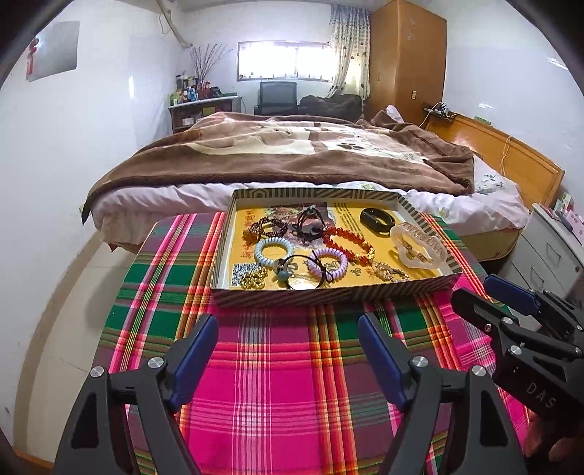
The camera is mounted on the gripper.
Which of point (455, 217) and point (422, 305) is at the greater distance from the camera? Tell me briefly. Seen from the camera, of point (455, 217) and point (422, 305) the further one is point (455, 217).
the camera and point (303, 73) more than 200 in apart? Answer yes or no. no
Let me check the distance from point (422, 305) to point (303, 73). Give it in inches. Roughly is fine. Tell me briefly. The direct distance between point (422, 305) and point (303, 73) works out to 113 in.
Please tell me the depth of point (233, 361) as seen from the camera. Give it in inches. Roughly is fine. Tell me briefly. Point (233, 361) lies at roughly 8 in from the camera.
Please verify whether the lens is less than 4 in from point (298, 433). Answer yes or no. no
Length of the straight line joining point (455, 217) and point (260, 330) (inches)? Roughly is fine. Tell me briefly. A straight line from point (455, 217) to point (260, 330) would be 29 in long.
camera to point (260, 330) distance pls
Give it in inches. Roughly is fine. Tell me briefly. Point (260, 330) has a depth from the camera of 9 in.
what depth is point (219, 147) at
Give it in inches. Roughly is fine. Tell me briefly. Point (219, 147) has a depth from the camera of 30 in.
